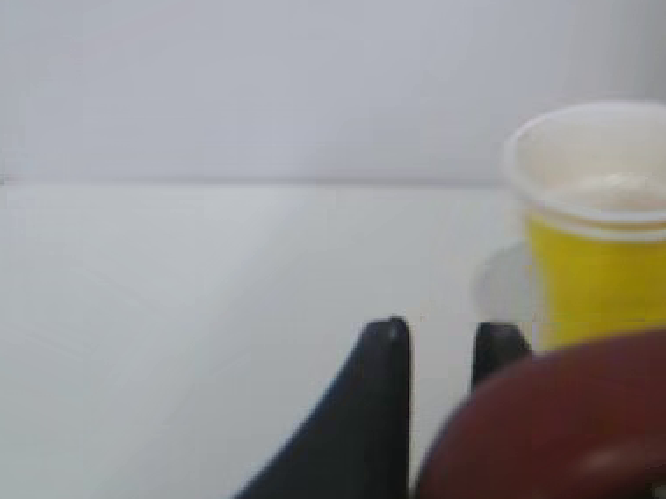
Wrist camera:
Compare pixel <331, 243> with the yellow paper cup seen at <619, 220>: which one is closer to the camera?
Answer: The yellow paper cup seen at <619, 220>
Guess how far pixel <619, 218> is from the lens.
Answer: Approx. 23 cm
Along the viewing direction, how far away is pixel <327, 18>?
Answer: Approx. 38 cm
